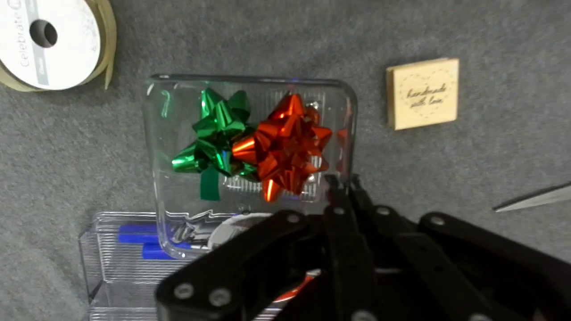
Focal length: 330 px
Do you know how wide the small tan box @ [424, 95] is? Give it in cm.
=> 5.6 centimeters wide.
